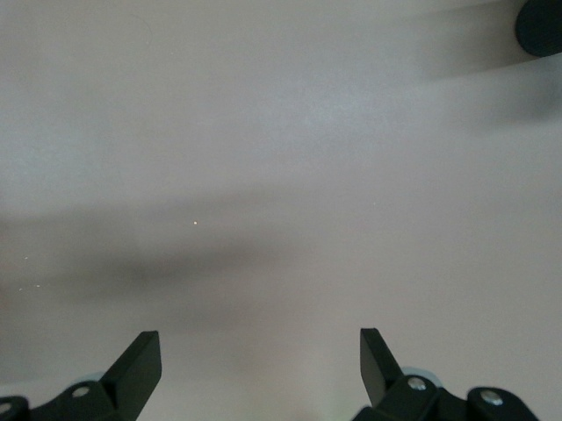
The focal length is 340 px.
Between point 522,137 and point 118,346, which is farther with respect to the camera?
point 118,346

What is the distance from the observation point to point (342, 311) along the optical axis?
2.061ft

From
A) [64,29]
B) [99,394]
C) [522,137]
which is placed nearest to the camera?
[99,394]

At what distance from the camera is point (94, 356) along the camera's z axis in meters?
0.64

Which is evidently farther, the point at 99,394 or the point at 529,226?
the point at 529,226

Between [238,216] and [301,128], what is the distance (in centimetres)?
18.4

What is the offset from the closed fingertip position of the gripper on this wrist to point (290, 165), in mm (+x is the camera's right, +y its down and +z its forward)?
(23, -139, 412)

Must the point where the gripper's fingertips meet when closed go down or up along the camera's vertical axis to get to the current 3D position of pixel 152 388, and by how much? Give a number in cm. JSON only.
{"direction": "down", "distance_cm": 1.9}

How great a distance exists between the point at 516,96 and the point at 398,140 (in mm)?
205

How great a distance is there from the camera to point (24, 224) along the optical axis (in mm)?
593

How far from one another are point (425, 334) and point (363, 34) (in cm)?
54.3

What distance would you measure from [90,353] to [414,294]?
2.043 ft

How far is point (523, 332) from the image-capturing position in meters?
0.64

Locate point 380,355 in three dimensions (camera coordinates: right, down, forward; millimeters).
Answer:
(37, 55, 130)

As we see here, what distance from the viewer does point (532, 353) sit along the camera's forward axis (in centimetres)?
64.6

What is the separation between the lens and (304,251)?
0.60 metres

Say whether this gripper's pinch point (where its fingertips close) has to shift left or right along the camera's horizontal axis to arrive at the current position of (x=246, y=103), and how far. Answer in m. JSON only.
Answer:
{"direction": "left", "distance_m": 0.050}

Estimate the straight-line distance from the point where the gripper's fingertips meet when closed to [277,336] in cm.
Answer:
50.5

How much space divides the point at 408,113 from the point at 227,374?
58.0 centimetres

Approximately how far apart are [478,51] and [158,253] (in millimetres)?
635

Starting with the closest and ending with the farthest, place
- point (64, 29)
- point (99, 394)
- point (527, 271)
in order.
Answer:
point (99, 394)
point (64, 29)
point (527, 271)

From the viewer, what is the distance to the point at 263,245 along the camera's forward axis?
603 mm

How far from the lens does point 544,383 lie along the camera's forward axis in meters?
0.66

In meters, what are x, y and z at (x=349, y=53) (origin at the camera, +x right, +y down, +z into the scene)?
(0.107, -0.255, 0.542)

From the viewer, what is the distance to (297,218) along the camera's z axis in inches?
23.38

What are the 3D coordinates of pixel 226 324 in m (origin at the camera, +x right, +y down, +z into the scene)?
(-0.105, 0.211, 0.632)

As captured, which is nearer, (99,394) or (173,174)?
(99,394)
